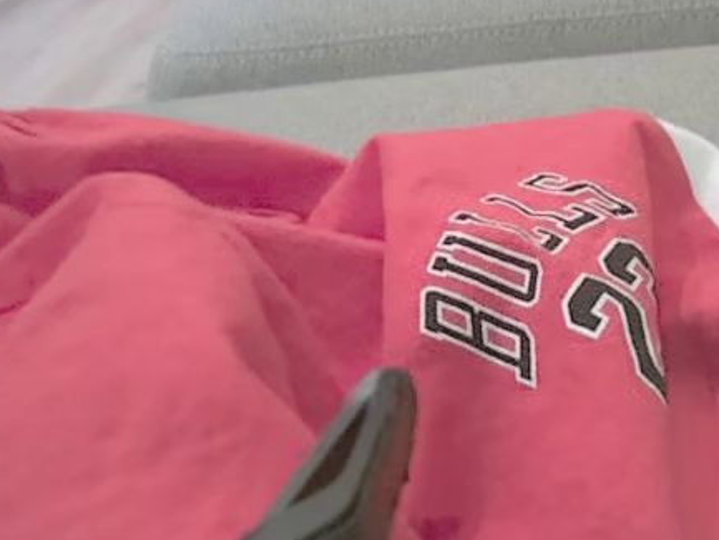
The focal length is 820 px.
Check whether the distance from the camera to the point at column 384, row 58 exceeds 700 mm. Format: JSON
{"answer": false}
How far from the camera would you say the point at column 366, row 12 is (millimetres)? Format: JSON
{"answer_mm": 550}
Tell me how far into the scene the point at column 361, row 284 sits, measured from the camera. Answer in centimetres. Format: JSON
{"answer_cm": 18.5}
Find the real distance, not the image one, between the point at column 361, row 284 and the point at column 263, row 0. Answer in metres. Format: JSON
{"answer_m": 0.442}
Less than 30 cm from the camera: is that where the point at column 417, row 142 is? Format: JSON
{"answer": true}
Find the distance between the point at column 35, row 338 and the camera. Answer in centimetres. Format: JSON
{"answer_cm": 14.5}
